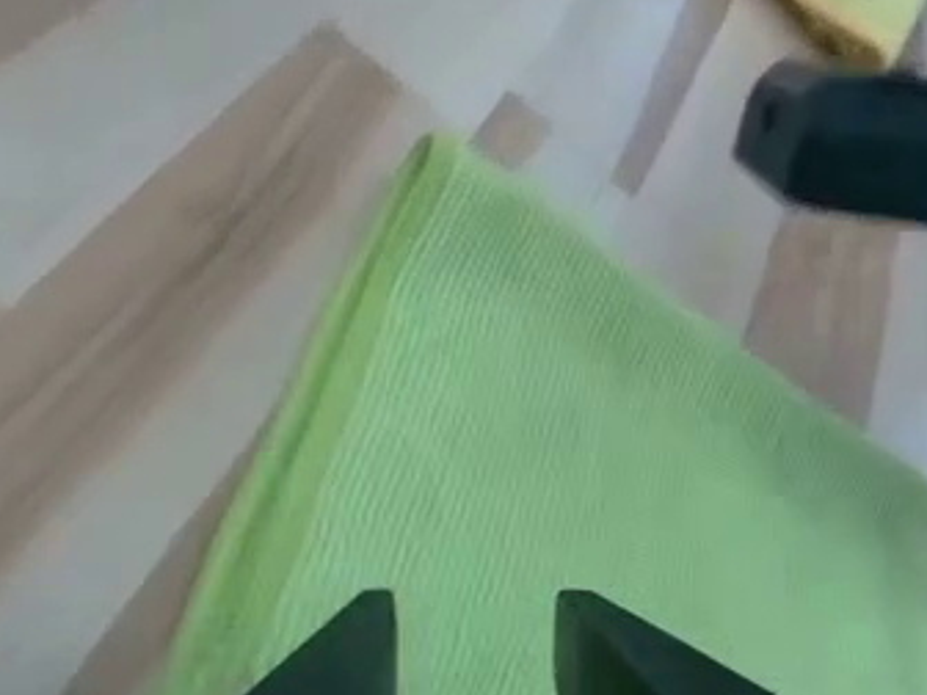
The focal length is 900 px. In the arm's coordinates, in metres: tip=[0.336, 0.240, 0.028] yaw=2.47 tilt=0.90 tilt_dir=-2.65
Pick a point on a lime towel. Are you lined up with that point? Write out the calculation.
Lime towel: pixel (536, 439)
Where the gripper would land if lowered vertically: (331, 684)
Error right in the picture ≈ 0.044 m
Error up in the picture ≈ 0.054 m
Picture right, in the arm's axes = (cos(yaw), sin(yaw)) = (cos(2.47), sin(2.47)) = (-0.783, 0.622)
Picture up, in the arm's axes = (-sin(yaw), cos(yaw)) = (-0.622, -0.783)
Move = error right · picture right + error up · picture up = 0.044 · (-0.783, 0.622) + 0.054 · (-0.622, -0.783) = (-0.068, -0.015) m
New position = tip + move = (0.336, 0.240) + (-0.068, -0.015) = (0.268, 0.225) m
Length of the move = √((-0.068)² + (-0.015)²) = 0.070 m
Lined up (within 0.02 m)? 0.070 ≥ 0.02, so no
